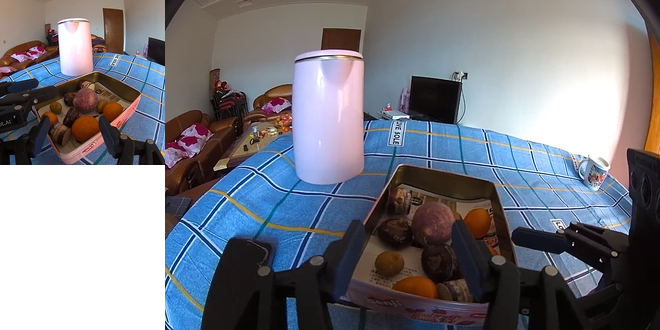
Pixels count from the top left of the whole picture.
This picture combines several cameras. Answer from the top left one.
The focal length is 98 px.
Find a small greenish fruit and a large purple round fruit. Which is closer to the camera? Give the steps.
Small greenish fruit: at (55, 107), depth ≈ 20.3 cm
Large purple round fruit: at (85, 100), depth ≈ 18.2 cm
Depths: 18.2 < 20.3
Closer: large purple round fruit
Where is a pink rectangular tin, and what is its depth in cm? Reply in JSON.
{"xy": [125, 117], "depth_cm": 15.3}
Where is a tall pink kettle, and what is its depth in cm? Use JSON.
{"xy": [75, 46], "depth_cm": 31.2}
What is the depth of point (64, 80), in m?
0.335
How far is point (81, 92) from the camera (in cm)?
19.1
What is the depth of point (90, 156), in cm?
12.8
